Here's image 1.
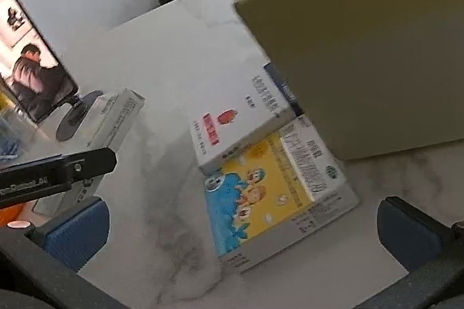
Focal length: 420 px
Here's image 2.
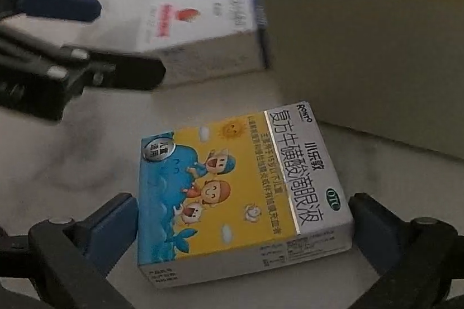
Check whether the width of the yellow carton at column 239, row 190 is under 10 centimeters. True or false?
True.
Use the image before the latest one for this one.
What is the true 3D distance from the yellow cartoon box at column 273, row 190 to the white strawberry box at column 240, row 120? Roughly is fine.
6 centimeters.
